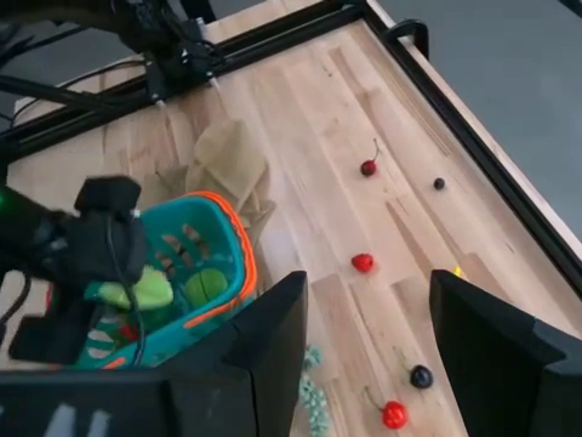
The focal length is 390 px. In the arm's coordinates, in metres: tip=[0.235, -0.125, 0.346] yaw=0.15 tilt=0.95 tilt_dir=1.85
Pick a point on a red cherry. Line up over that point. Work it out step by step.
Red cherry: pixel (394, 412)
Where the gripper would land: (404, 421)
Error right in the image ~ -0.009 m
Error up in the image ~ 0.009 m
Image right, in the arm's axes = (cos(yaw), sin(yaw)) = (cos(0.15), sin(0.15)) = (0.989, 0.149)
Image up, in the arm's axes = (-sin(yaw), cos(yaw)) = (-0.149, 0.989)
Move = error right * image right + error up * image up = -0.009 * (0.989, 0.149) + 0.009 * (-0.149, 0.989) = (-0.010, 0.008) m
Target = tip + move = (0.235, -0.125) + (-0.010, 0.008) = (0.225, -0.117) m
Length of the move = sqrt((-0.010)**2 + 0.008**2) = 0.013 m
Lined up before moving (within 0.02 m)? 0.013 < 0.02, so yes
